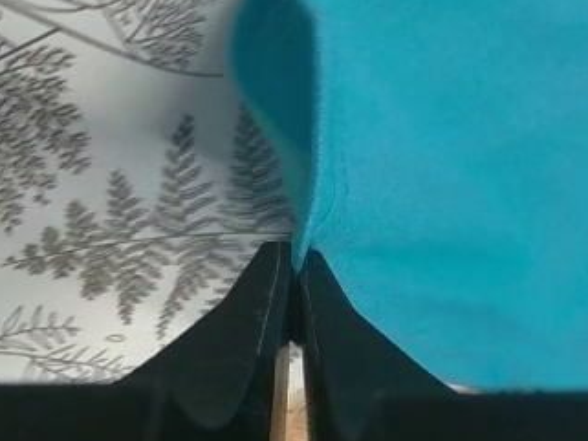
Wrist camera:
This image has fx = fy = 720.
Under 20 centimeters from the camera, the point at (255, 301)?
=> yes
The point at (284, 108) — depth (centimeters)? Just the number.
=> 17.5
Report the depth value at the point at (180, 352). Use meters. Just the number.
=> 0.090
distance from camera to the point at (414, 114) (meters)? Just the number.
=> 0.203
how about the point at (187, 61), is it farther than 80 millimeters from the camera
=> yes
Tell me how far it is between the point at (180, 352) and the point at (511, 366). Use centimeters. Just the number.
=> 24.0
